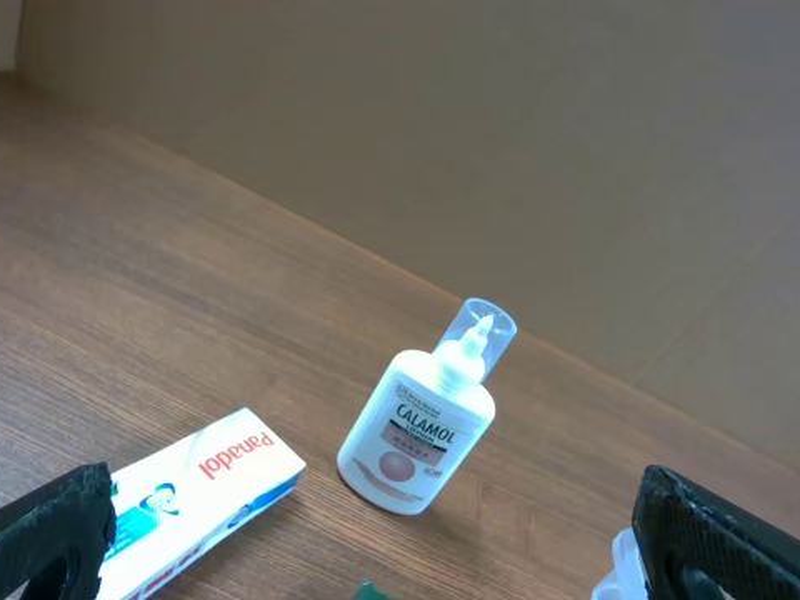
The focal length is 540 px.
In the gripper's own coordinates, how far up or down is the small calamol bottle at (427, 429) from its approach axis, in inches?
down by 4.6
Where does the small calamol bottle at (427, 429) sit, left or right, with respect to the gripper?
right
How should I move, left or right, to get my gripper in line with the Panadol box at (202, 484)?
left
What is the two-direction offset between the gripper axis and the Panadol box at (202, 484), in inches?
left by 3.2; down by 4.5
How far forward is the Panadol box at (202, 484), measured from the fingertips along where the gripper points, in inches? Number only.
4.6
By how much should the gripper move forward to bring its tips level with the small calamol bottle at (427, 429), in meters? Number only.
0.159
